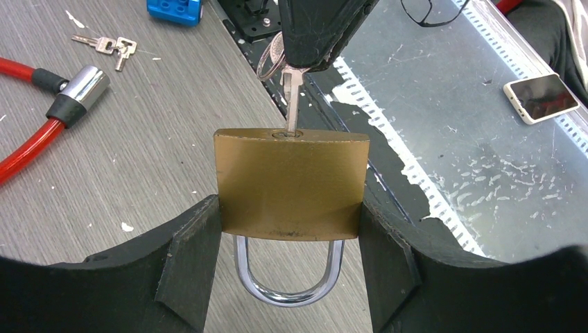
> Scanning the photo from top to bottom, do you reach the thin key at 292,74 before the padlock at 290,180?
yes
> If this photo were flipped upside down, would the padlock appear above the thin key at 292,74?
yes
